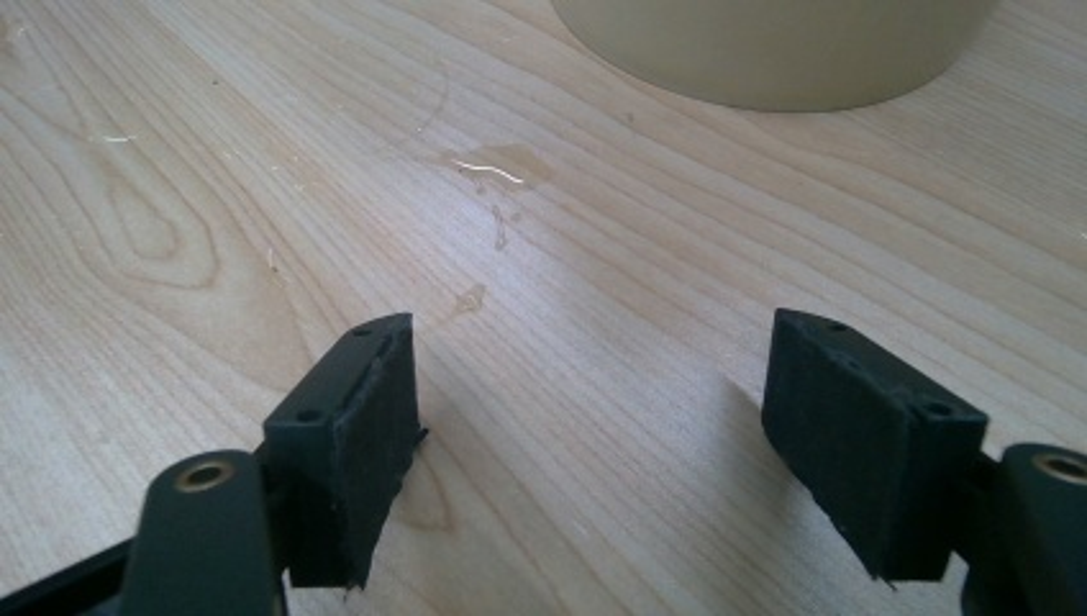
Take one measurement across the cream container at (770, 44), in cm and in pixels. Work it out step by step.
True size: about 9.6 cm
Opposite edges: (601, 56), (957, 56)
Size in pixels = 957 - 601 = 356 px
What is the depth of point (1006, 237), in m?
0.127
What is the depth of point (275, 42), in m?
0.166
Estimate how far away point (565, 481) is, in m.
0.101
